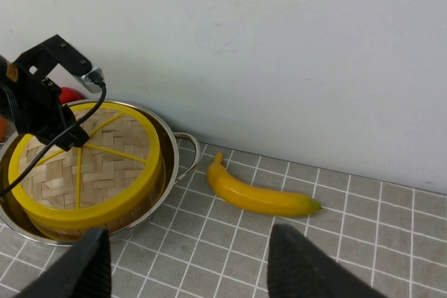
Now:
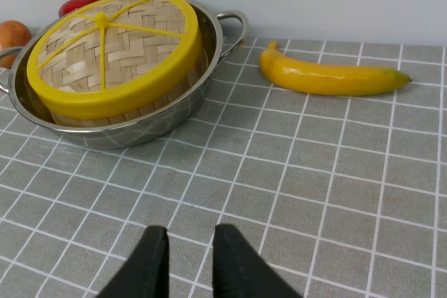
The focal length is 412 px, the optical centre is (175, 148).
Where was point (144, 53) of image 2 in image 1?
[114, 176]
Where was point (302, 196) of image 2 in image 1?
out of view
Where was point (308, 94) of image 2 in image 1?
[243, 209]
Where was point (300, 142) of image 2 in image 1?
[233, 254]
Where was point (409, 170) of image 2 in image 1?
hidden
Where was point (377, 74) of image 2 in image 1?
[295, 202]
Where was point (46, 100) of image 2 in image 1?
[26, 209]
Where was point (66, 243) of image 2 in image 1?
out of view
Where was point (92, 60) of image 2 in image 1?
[69, 178]
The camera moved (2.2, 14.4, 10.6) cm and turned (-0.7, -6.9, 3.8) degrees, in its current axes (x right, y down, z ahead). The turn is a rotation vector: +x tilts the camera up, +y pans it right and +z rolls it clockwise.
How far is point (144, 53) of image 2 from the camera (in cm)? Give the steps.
Same point in image 1: (114, 176)
Lens distortion: small
Without the rotation = (114, 176) rotated by (0.7, 6.9, -3.8) degrees = (166, 173)
Shift in y = 173 - 53 = 120 px
Pixels from centre = 173 - 148 = 25 px
Depth = (focal length · move down - pixels from centre · move ahead) / shift = (412 · 14.4 - 25 · 10.6) / 120 = (5932.8 - 265) / 120 = 5667.8 / 120 = 47.2 cm
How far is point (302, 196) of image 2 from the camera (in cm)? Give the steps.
Same point in image 1: out of view, so can't triangulate
Depth ≈ 42.3 cm
